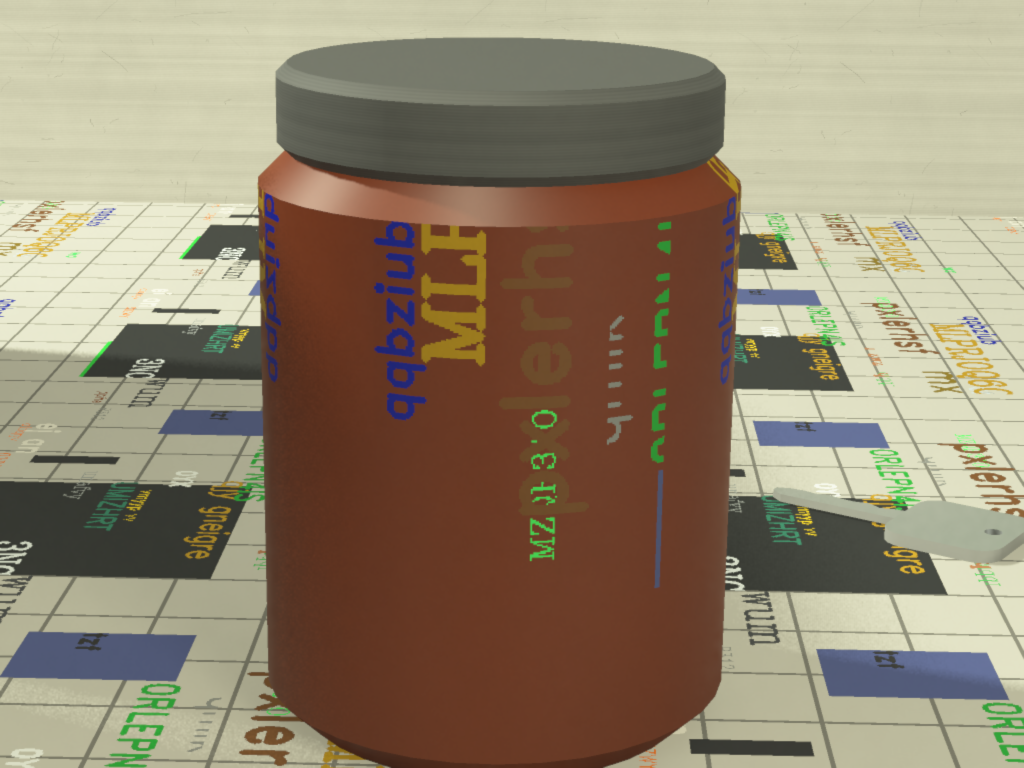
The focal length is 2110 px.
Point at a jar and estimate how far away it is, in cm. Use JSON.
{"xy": [497, 397], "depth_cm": 32.9}
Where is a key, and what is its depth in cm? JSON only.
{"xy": [928, 525], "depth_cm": 47.1}
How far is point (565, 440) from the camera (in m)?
0.33
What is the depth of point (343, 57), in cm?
35.9
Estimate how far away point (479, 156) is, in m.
0.32
